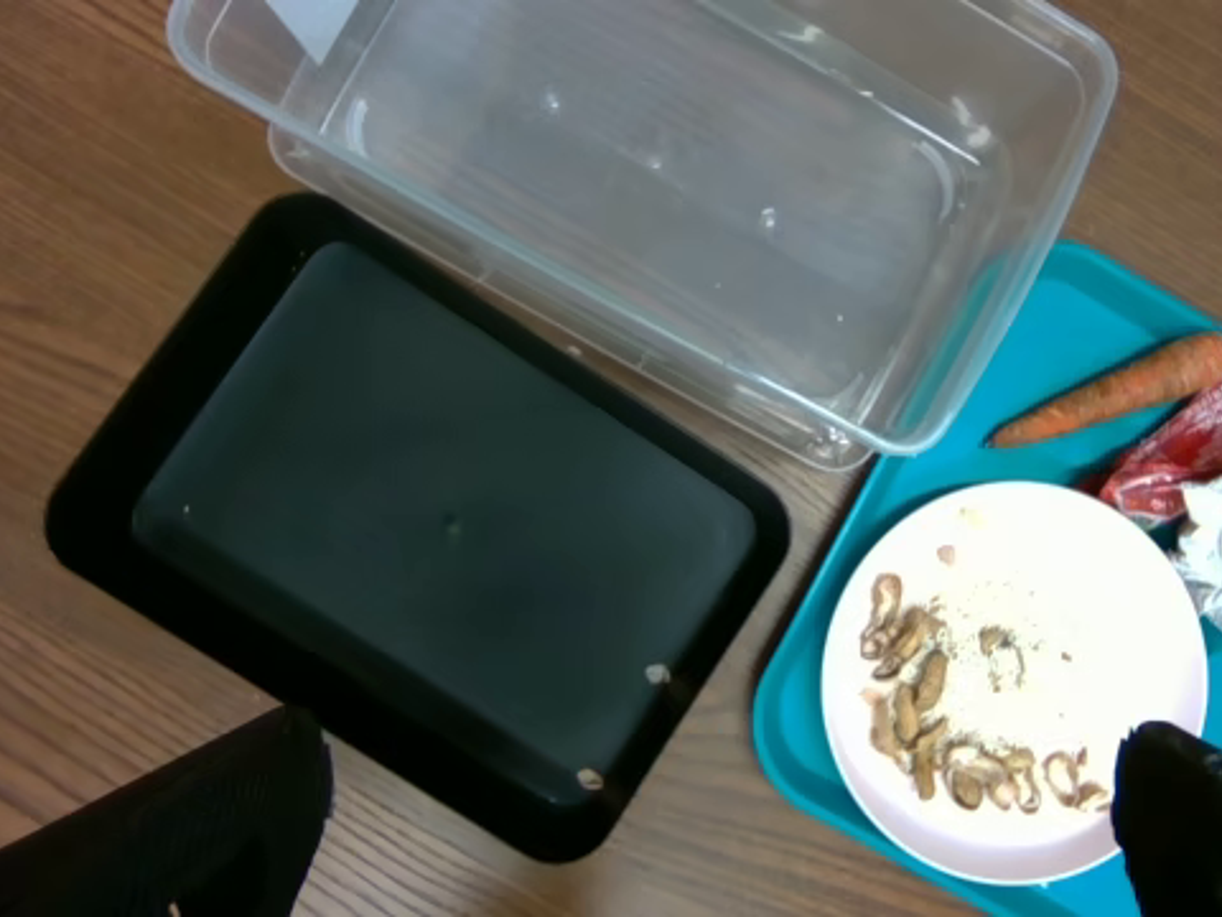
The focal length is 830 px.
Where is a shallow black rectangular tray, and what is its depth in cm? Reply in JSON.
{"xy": [370, 495], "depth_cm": 38.0}
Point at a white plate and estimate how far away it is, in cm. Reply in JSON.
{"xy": [1065, 559], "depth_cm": 40.0}
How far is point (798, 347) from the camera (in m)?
0.402
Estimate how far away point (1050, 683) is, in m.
0.396
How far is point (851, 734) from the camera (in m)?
0.388
